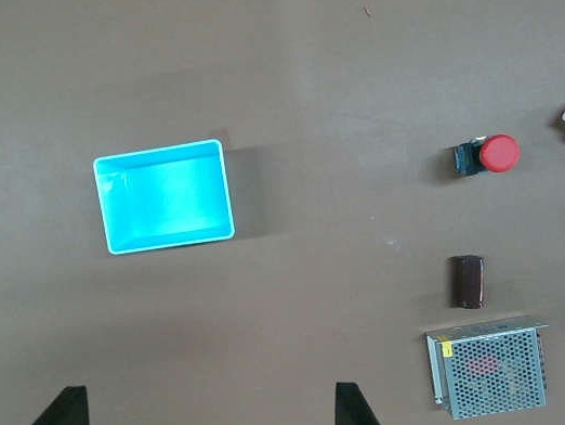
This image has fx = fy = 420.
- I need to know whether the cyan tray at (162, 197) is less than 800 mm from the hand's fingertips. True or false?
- True
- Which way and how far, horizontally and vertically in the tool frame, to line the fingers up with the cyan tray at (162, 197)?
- Left by 88 mm, up by 77 mm
